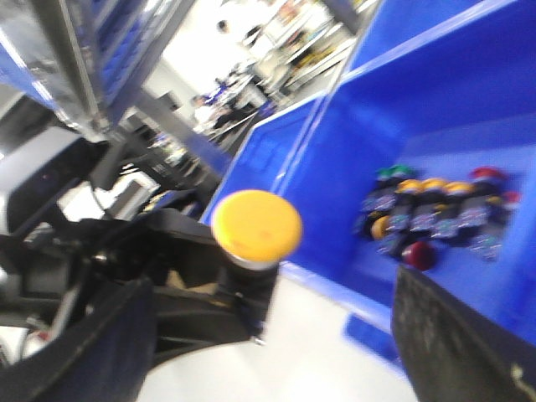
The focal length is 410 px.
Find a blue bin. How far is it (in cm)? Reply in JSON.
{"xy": [444, 106], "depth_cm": 58.6}
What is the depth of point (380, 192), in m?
0.649
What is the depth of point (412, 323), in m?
0.102
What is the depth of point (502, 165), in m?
0.509
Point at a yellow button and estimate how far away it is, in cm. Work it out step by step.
Position in the image: (255, 224)
Edge pixels: (212, 226), (301, 226)
Span in pixels = 301 - 212 = 89 px
True span ~ 3.9 cm
Distance from the camera = focal length * true span / span in pixels = 410 * 3.9 / 89 = 18.0 cm
